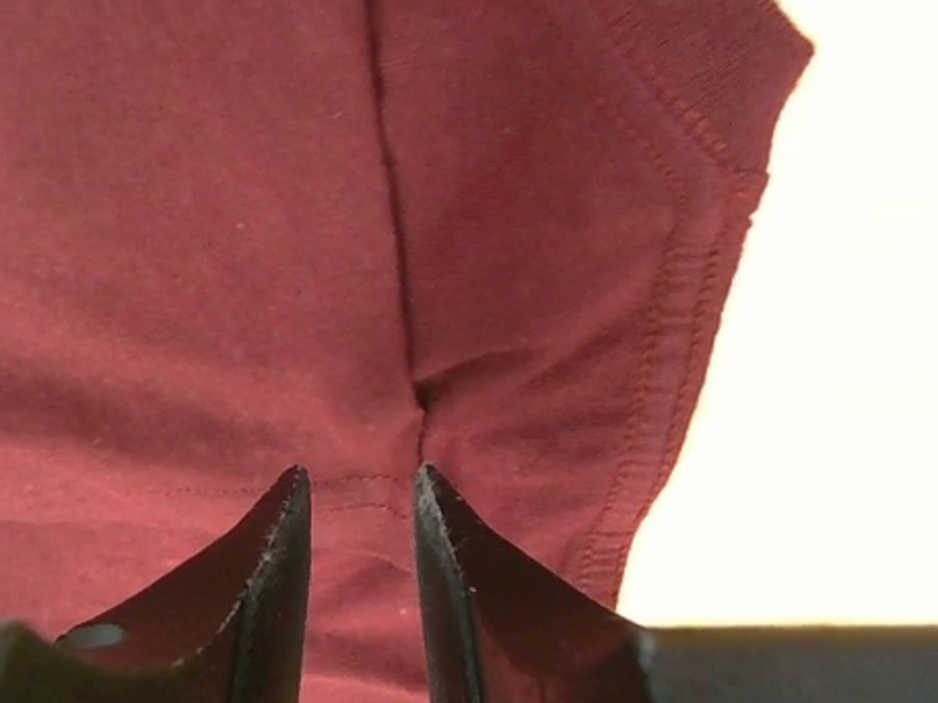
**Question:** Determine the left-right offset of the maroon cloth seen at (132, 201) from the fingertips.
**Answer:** Roughly 0.045 m left for the maroon cloth seen at (132, 201).

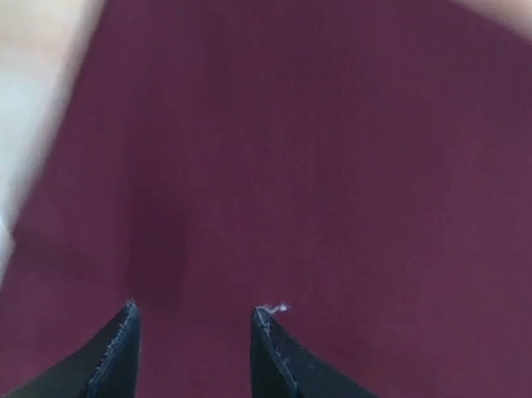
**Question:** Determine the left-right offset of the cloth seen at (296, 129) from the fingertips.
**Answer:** Roughly 0.040 m right for the cloth seen at (296, 129).

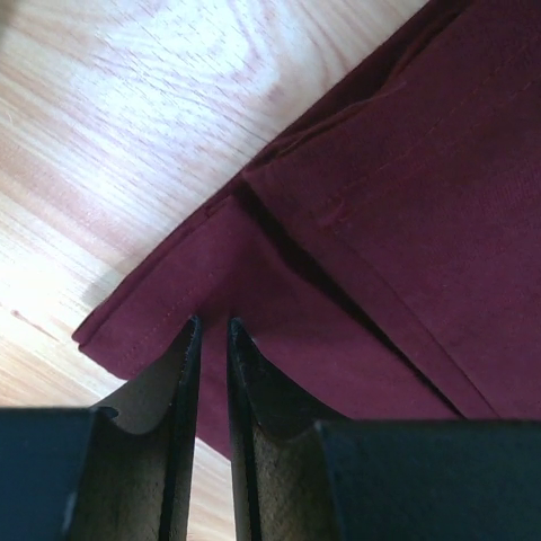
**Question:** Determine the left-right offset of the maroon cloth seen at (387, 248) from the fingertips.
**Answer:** Roughly 0.048 m right for the maroon cloth seen at (387, 248).

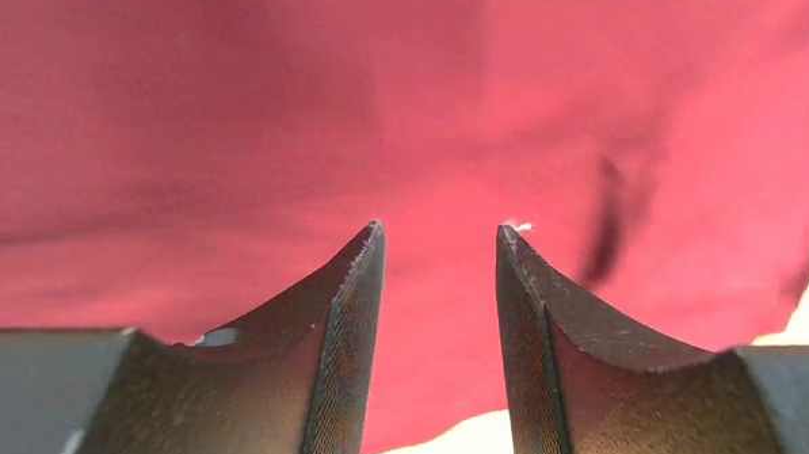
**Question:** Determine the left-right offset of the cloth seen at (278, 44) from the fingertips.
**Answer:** Roughly 0.049 m left for the cloth seen at (278, 44).

